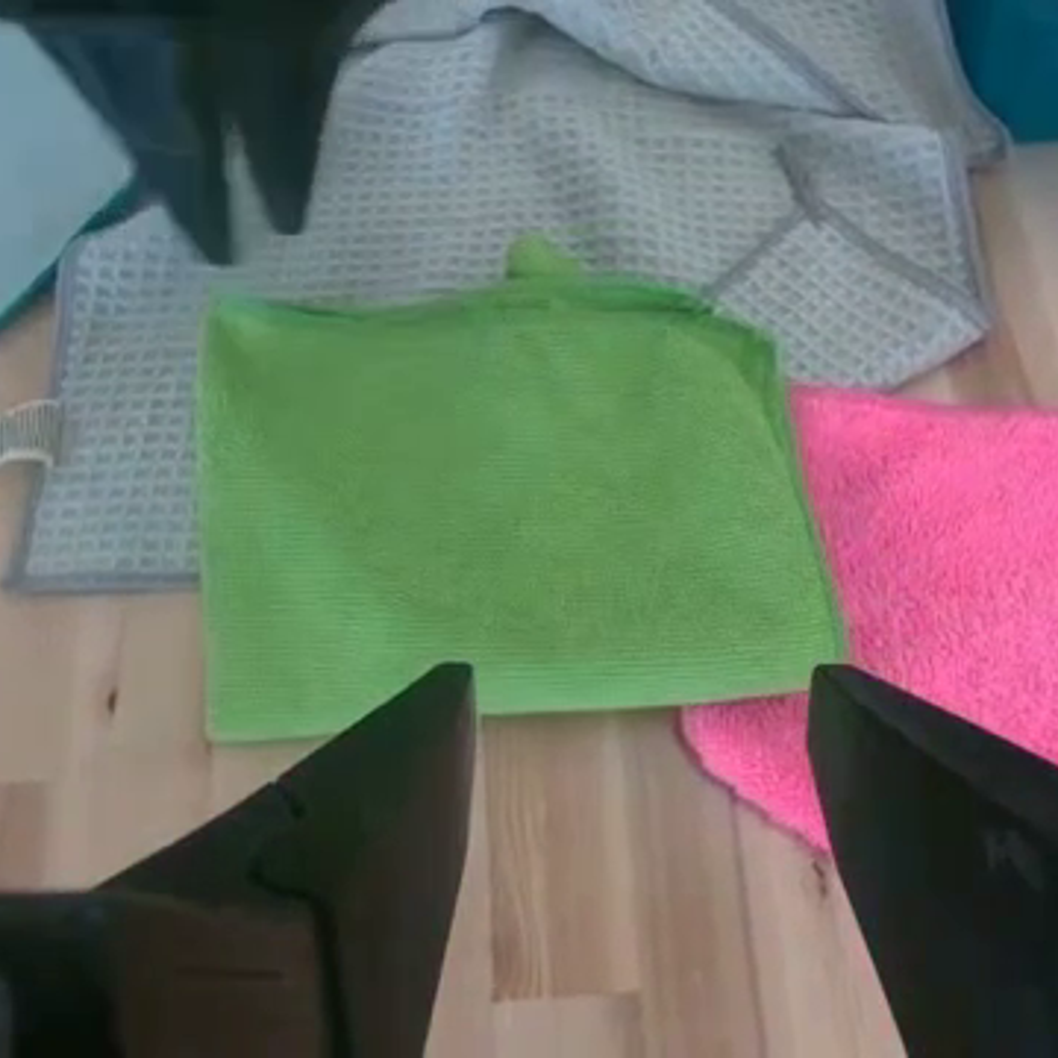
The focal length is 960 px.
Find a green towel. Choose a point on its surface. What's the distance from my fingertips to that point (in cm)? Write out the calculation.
Where the fingertips would meet: at (647, 698), depth ≈ 10.9 cm
Green towel: at (504, 504), depth ≈ 30.6 cm
Ahead = object depth - fingertip depth = 30.6 - 10.9 = 19.7 cm
Right of the fingertips ≈ -2.7 cm
Down from the fingertips ≈ -2.9 cm
Total distance = sqrt(ahead^2 + right^2 + down^2) = sqrt(19.7^2 + (-2.7)^2 + (-2.9)^2) = 20.1 cm
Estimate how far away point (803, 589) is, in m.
0.294
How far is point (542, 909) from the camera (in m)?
0.290
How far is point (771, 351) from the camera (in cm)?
32.7
